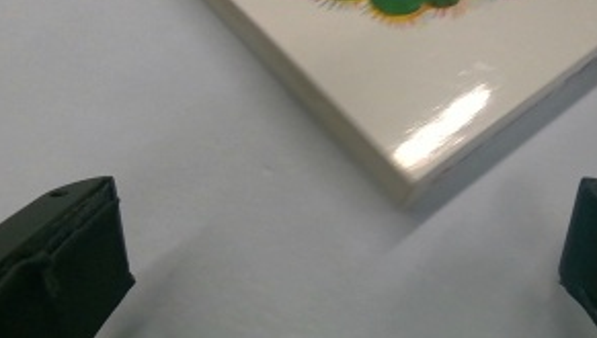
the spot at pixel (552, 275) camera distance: 99mm
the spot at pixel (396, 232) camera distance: 106mm
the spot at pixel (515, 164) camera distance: 113mm
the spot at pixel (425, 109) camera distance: 106mm
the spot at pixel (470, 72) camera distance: 110mm
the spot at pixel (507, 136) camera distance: 116mm
